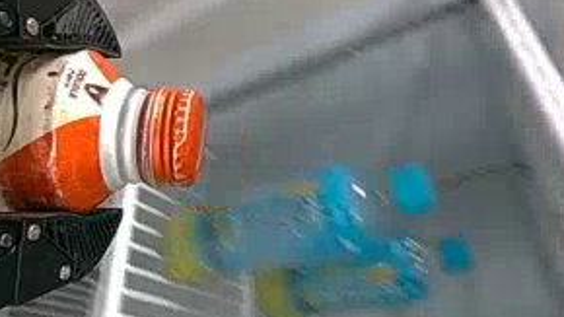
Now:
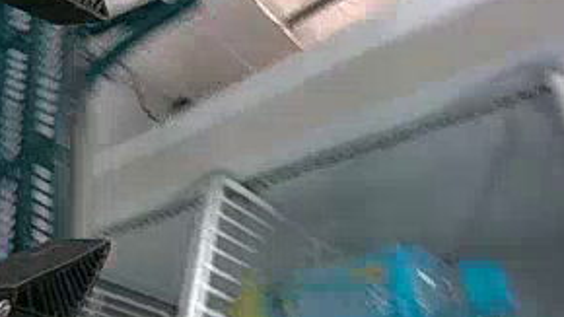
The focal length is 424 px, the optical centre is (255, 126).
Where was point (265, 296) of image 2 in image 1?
[198, 227]
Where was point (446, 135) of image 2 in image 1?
[375, 56]
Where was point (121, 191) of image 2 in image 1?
hidden
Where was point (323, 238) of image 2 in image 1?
[256, 180]
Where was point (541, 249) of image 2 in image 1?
[457, 180]
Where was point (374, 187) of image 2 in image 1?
[306, 120]
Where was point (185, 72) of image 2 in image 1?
hidden
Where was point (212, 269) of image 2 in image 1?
[141, 204]
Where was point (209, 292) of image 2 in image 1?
[138, 228]
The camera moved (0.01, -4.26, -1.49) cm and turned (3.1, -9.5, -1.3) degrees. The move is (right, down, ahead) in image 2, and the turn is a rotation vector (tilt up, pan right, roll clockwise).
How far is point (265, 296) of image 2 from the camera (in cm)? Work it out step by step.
Same point in image 1: (198, 227)
Lens distortion: small
With the camera's turn undone = (198, 227) rotated by (-3.1, 9.5, 1.3) degrees = (266, 250)
Shift in y = 250 - 296 = -46 px
Pixels from centre = 250 - 126 = 124 px
Depth = (focal length * move down - pixels from centre * move ahead) / shift = (424 * (-4.26) - 124 * (-1.49)) / (-46) = (-1806.24 - (-184.76)) / (-46) = -1621.48 / (-46) = 35.2 cm
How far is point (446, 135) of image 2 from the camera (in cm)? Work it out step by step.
Same point in image 1: (375, 56)
Lens distortion: small
With the camera's turn undone = (375, 56) rotated by (-3.1, 9.5, 1.3) degrees = (456, 79)
Shift in y = 79 - 135 = -56 px
Pixels from centre = 79 - 126 = -47 px
Depth = (focal length * move down - pixels from centre * move ahead) / shift = (424 * (-4.26) - (-47) * (-1.49)) / (-56) = (-1806.24 - 70.03) / (-56) = -1876.27 / (-56) = 33.5 cm
